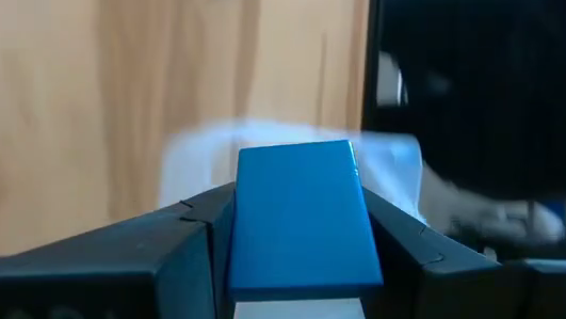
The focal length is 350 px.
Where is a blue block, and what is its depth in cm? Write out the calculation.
Position in the image: (304, 256)
Endpoints: (234, 224), (368, 218)
Span in the image = √((368 - 234)² + (224 - 218)²) = 134 px
Actual span ≈ 3.0 cm
Depth = focal length × actual span / span in the image = 350 × 3.0 / 134 = 7.8 cm
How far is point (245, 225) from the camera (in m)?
0.078
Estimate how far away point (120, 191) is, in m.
0.192
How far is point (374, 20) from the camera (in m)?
0.329
